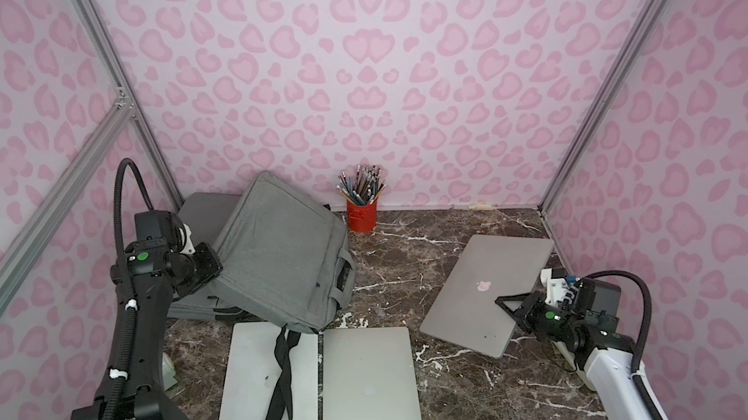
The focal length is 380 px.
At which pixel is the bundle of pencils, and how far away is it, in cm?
(362, 189), 111.3 cm
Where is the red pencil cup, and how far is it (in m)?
(361, 218), 1.122 m
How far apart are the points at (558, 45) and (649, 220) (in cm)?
45.5
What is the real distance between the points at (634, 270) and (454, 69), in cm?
65.2
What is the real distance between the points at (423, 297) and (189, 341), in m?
0.613
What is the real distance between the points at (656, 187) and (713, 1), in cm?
35.4
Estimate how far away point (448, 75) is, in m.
0.947
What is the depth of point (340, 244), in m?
1.080
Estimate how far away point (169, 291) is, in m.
0.549
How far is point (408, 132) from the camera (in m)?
1.066
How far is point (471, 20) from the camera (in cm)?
84.8
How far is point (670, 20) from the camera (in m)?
0.791
